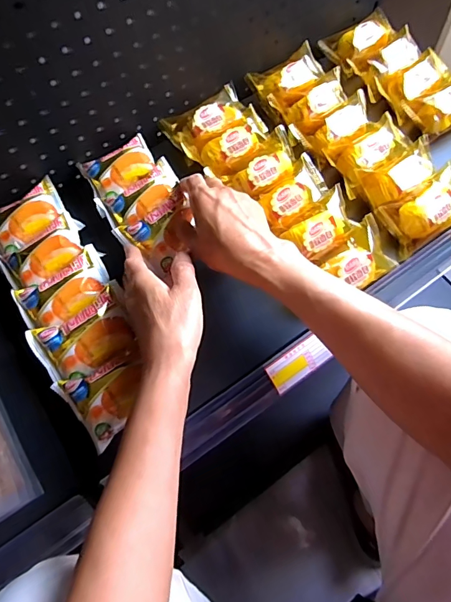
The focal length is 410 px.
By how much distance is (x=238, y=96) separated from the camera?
58.6cm

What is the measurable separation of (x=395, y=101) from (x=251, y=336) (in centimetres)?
38.8

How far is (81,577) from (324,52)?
0.69m

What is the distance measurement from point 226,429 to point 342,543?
44.2cm

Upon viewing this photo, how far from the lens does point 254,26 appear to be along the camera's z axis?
52.9 cm

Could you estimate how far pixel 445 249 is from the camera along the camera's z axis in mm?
493

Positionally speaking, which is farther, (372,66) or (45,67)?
(372,66)

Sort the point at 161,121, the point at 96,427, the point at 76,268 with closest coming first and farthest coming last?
1. the point at 96,427
2. the point at 76,268
3. the point at 161,121

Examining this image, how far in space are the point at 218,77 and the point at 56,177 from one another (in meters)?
0.25

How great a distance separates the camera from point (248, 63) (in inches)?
22.59

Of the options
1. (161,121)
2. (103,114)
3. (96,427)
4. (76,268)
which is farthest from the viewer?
(161,121)

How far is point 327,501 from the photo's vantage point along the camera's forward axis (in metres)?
0.73

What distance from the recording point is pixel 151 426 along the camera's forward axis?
1.041 feet

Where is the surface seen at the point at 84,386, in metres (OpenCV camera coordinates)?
(-0.135, 0.082, 0.401)

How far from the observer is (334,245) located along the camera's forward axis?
1.465 feet

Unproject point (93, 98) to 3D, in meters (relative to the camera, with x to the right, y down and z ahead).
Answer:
(-0.151, -0.232, 0.483)

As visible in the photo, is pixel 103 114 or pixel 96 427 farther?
pixel 103 114

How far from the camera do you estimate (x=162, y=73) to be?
1.672 ft

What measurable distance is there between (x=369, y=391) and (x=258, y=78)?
0.45 metres

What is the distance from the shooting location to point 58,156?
0.51 meters

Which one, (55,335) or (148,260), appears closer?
(55,335)

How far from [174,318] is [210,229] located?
0.10 meters

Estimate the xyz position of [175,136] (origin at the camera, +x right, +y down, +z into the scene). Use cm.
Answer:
(-6.7, -22.3, 56.3)
